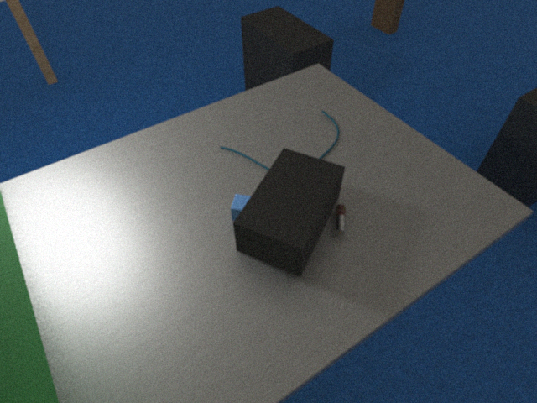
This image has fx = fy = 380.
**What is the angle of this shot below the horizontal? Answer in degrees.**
49

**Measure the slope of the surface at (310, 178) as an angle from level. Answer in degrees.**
0

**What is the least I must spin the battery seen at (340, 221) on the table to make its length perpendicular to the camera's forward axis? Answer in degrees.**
82

